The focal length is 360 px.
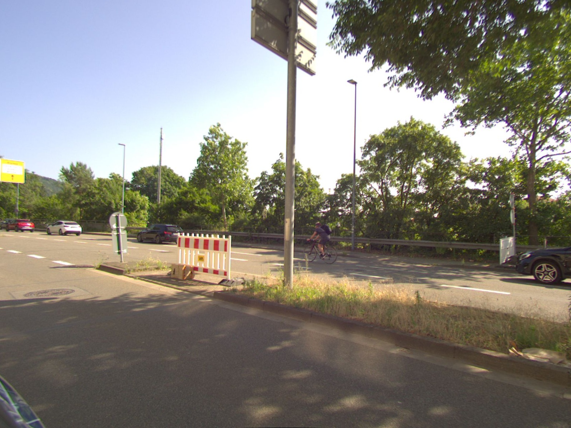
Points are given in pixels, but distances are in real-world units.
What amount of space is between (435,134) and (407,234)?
6.00 metres

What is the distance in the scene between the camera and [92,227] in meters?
46.0

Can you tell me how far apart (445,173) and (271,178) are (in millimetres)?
12116

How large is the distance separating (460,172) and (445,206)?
433 cm

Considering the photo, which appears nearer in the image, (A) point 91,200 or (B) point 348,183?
(B) point 348,183

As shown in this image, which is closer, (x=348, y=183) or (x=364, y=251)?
(x=364, y=251)

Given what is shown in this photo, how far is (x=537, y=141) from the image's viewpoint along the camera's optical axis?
16971mm

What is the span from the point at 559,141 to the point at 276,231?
58.6 feet

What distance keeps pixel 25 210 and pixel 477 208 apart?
78.0 meters

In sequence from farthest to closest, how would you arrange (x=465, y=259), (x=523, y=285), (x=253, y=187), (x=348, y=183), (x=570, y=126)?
(x=253, y=187) → (x=348, y=183) → (x=570, y=126) → (x=465, y=259) → (x=523, y=285)

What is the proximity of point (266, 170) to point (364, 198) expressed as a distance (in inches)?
330

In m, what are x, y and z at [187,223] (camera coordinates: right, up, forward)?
(-9.41, -0.85, 34.43)

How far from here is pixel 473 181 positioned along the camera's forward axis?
72.8 ft

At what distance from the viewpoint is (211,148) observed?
3181 cm

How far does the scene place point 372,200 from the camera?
2355cm

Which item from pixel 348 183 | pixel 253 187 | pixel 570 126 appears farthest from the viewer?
pixel 253 187

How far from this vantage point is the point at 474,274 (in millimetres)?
11523

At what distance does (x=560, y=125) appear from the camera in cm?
1708

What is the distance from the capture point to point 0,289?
7.35 m

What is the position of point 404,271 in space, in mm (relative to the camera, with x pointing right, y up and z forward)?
(3898, -1839, 11657)

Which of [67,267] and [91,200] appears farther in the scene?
[91,200]

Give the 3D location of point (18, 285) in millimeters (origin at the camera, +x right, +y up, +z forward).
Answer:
(-5781, -1509, 7717)

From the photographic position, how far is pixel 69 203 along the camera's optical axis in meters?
53.2
